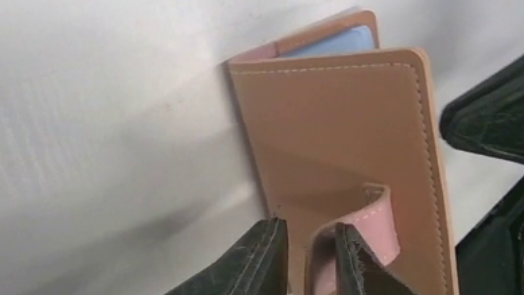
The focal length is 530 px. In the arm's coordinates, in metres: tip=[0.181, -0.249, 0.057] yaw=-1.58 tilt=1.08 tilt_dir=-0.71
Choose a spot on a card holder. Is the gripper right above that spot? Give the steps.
Card holder: at (338, 121)
Where the gripper would land: (198, 202)
Offset right in the picture ≈ 0.019 m
Offset up in the picture ≈ 0.029 m
Picture right, in the arm's axes = (cos(yaw), sin(yaw)) = (cos(-1.58), sin(-1.58)) = (-0.009, -1.000)
Picture up, in the arm's axes = (-sin(yaw), cos(yaw)) = (1.000, -0.009)
Move = offset right × picture right + offset up × picture up = 0.019 × (-0.009, -1.000) + 0.029 × (1.000, -0.009) = (0.029, -0.019) m
New position = tip + move = (0.181, -0.249) + (0.029, -0.019) = (0.210, -0.268) m
Distance to move = √(0.029² + (-0.019)²) = 0.035 m
Lined up (within 0.02 m)? 0.035 ≥ 0.02, so no
